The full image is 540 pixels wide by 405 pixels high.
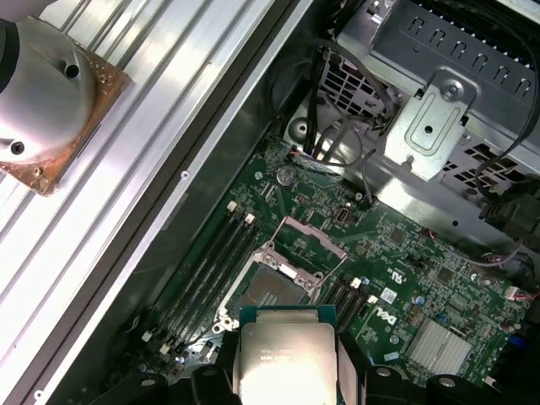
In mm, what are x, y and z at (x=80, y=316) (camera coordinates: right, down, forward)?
(-100, 58, 175)

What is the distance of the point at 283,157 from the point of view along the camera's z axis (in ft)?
1.10

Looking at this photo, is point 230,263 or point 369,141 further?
point 369,141

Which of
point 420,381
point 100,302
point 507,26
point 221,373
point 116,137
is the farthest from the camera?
point 116,137

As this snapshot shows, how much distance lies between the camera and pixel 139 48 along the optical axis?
0.37 metres

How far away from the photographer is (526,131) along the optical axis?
0.23 meters

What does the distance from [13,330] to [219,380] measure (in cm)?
35.7

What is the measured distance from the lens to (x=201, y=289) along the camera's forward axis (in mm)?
321

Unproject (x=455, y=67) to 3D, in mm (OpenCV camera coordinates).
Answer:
(143, -108, 256)

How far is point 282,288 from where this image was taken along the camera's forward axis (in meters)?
0.32

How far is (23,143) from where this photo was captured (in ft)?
1.07

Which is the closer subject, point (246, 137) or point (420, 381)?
point (246, 137)

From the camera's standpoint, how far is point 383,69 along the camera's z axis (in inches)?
10.19

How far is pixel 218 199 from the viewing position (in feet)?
1.07

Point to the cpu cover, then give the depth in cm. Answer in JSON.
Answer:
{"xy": [310, 242], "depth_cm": 32.6}

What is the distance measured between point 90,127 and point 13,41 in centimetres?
10.1

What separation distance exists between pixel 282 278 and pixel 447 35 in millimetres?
248

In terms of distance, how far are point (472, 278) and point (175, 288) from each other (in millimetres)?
289
